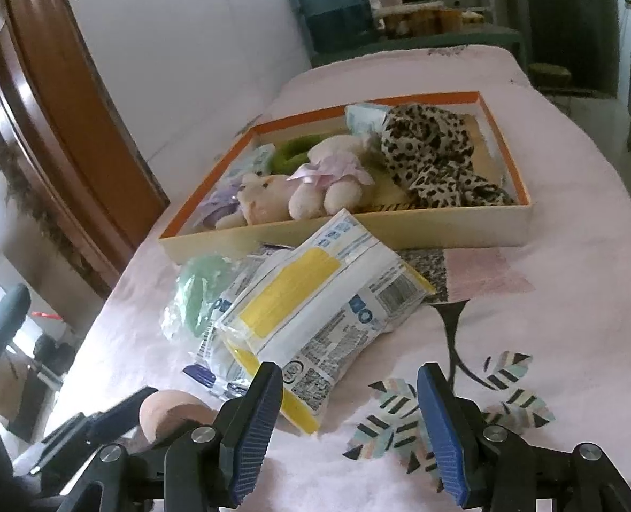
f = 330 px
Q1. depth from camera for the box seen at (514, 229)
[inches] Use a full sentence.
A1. The estimated depth of the box seen at (514, 229) from the camera is 7.1 in.

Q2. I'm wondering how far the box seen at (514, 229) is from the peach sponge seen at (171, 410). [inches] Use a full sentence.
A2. The segment joining the peach sponge seen at (171, 410) and the box seen at (514, 229) has a length of 8.7 in.

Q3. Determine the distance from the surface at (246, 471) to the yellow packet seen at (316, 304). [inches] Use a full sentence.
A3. The straight-line distance between the surface at (246, 471) and the yellow packet seen at (316, 304) is 3.9 in.

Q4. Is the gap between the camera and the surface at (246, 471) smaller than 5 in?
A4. Yes

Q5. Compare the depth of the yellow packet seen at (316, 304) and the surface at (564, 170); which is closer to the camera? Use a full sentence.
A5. Between the yellow packet seen at (316, 304) and the surface at (564, 170), the lens is nearest to the yellow packet seen at (316, 304).

